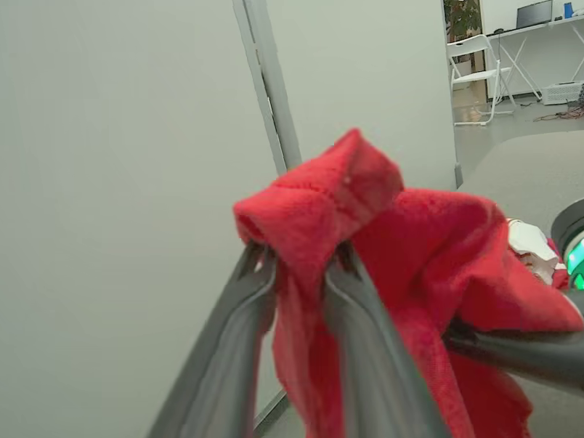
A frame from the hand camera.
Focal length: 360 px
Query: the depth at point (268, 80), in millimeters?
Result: 718 mm
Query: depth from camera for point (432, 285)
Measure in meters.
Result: 0.122 m
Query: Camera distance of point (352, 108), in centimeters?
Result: 93.4 cm
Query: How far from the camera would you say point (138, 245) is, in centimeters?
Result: 54.4 cm
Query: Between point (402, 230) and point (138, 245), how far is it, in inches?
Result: 20.1 in
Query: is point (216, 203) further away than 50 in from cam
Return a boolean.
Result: false
